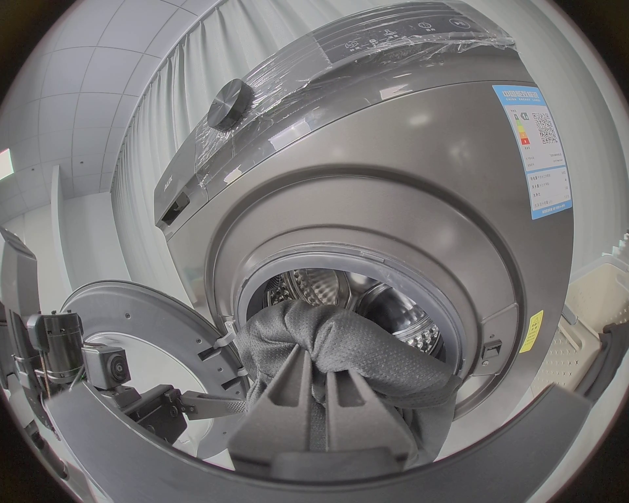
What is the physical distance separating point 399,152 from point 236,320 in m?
0.300

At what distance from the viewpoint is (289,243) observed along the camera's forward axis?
17.6 centimetres

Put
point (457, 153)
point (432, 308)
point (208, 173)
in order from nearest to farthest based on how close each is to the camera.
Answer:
point (457, 153) → point (432, 308) → point (208, 173)

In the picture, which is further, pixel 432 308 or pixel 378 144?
pixel 432 308

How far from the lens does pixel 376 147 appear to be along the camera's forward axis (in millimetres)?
108

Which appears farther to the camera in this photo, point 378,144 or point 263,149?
point 263,149

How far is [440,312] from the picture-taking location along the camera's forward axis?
12.6 centimetres

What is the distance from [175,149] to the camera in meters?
0.854

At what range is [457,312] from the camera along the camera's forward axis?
12.3cm

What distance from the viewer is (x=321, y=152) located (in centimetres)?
12.4

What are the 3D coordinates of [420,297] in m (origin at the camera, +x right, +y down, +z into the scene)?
(0.092, 0.040, 0.131)

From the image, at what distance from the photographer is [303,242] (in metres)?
0.168

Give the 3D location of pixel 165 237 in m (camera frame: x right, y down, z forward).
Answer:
(-0.297, -0.029, 0.270)

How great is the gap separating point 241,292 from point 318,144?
203 mm

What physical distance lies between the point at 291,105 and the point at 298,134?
27 millimetres

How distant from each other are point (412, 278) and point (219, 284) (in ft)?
0.876

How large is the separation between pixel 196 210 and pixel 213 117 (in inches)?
4.89

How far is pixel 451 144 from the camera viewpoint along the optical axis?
0.087m

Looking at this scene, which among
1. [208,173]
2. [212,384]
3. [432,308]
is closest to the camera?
[432,308]

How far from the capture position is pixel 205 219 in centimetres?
20.1

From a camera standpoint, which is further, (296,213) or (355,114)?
(296,213)

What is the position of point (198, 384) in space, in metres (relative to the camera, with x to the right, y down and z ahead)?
(-0.210, 0.240, 0.218)
